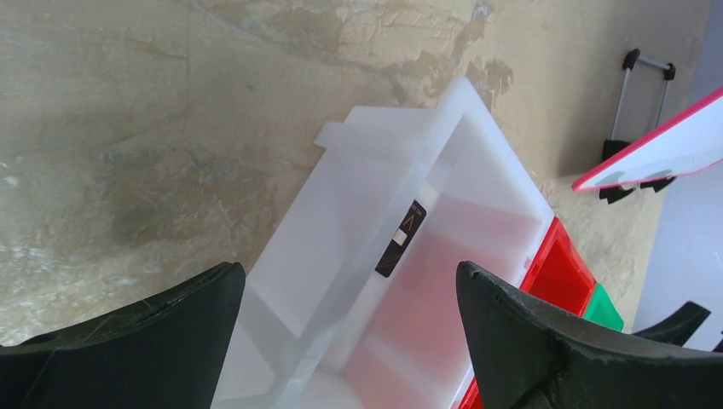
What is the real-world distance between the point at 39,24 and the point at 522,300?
0.581 feet

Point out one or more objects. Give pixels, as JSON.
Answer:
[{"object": "black card", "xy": [401, 239]}]

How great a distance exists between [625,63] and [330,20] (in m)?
0.383

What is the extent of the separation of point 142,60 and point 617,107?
18.65 inches

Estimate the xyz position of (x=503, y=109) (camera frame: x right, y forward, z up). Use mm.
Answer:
(109, 291, 79)

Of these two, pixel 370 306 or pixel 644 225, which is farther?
pixel 644 225

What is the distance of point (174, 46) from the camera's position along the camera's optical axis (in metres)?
0.147

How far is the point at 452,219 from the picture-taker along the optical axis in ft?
0.808

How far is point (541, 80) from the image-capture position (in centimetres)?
31.4

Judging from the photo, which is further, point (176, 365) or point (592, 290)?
point (592, 290)

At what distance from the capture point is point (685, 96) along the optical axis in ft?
1.861

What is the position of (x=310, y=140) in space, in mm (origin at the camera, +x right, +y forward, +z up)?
(-30, 194, 36)

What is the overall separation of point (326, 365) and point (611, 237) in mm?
471

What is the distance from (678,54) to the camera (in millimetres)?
502

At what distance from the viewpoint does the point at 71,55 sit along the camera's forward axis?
12.9 cm

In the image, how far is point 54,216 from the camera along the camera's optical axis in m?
0.137

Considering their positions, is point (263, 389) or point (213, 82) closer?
point (263, 389)

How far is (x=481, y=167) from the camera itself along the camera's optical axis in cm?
18.1
